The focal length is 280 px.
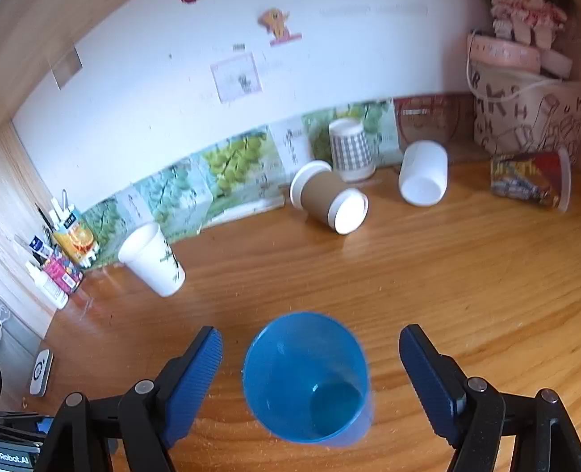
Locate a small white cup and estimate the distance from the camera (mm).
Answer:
[424, 172], 301 mm

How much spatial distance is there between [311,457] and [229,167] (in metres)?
0.463

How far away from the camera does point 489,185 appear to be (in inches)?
12.59

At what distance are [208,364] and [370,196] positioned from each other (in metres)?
0.336

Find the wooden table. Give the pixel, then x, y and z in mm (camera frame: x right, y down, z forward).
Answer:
[464, 279], at (172, 41, 231)

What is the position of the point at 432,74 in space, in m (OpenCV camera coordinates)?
(0.232, -0.280, 0.364)

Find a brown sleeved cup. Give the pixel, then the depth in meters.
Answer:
(330, 199), 0.313 meters

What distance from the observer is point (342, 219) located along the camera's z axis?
31.4 cm

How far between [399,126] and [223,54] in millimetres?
321

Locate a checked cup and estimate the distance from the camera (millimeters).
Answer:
(350,150), 391 millimeters

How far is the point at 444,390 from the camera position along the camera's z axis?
6.3cm

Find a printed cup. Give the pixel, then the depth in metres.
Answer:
(531, 179), 0.235 metres

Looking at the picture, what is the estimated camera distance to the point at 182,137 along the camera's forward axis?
45.0cm

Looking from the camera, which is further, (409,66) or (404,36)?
(409,66)

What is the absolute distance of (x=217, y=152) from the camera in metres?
0.473

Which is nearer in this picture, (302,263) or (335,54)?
(302,263)

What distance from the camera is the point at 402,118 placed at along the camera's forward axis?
422 millimetres

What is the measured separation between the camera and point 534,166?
23.0 cm

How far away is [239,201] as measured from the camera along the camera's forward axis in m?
0.483

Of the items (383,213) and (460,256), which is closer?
(460,256)

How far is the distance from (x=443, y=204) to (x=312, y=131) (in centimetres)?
24.7

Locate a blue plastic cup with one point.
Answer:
(308, 380)

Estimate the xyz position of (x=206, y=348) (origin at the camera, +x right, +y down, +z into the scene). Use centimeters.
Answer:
(-3.3, 4.3, 9.7)
